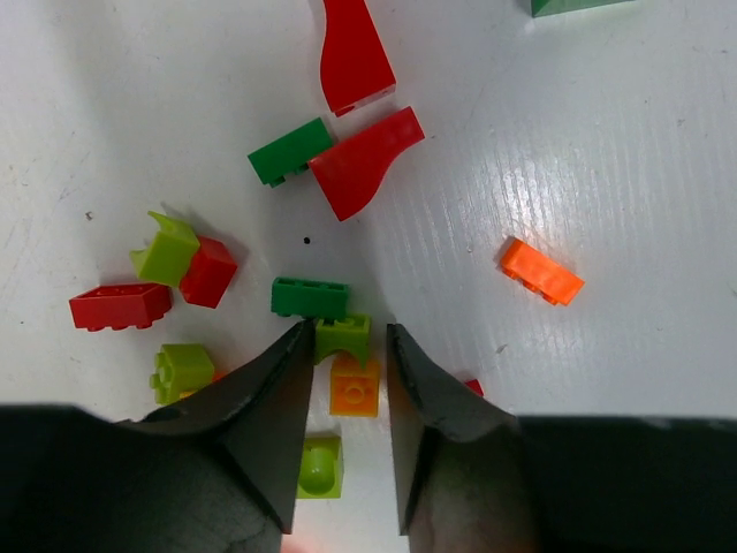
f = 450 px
The lime-green brick @ [162, 264] should sit in the middle of the final image. Adding canvas is not allowed, only trimming: which side, left or right?
Right.
Suppose the image were accidentally flipped left-to-right. On which side of centre would the lime-green brick @ [162, 264] then be, right or left?
Right.
Sweeping your eyes right to left across the picture, which one do you see second, the orange curved lego @ [541, 275] or the dark green brick @ [288, 154]?
The dark green brick.
If a visual-servo error is the tiny orange plastic brick @ [354, 385]'s pixel position minus the orange curved lego @ [541, 275]'s, does the x part of that error point right or left?
Left.
